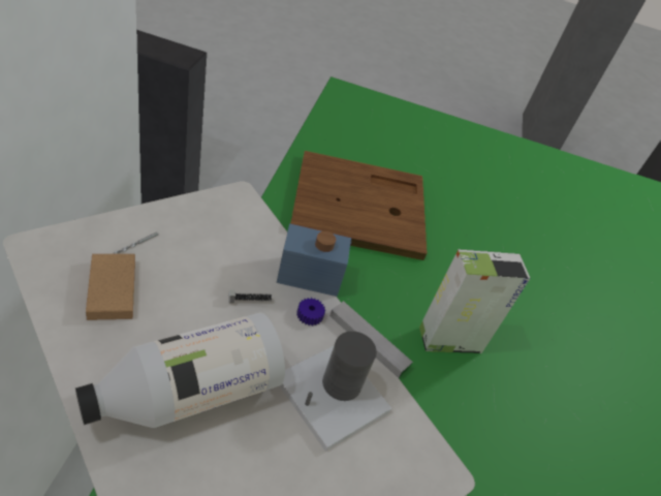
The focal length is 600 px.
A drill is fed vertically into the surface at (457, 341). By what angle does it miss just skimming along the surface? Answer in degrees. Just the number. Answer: 0
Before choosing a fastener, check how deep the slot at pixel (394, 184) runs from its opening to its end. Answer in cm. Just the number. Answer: 0.5
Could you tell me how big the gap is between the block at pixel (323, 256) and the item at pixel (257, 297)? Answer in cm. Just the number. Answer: 2.3
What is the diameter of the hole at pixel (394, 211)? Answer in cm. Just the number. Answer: 1.6
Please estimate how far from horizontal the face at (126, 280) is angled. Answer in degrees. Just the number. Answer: 0
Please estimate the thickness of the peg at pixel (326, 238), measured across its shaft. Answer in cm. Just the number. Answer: 2.0
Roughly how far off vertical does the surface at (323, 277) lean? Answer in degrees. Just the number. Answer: 0
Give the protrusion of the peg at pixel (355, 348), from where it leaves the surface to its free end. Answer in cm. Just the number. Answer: 5.7
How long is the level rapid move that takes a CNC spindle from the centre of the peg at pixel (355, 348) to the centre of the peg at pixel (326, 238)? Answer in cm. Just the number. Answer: 13.9
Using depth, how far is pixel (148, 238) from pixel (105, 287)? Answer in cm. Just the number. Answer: 8.8
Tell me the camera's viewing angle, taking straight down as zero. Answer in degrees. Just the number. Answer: 46
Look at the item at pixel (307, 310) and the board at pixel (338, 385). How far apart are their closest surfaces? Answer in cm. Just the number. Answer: 3.3
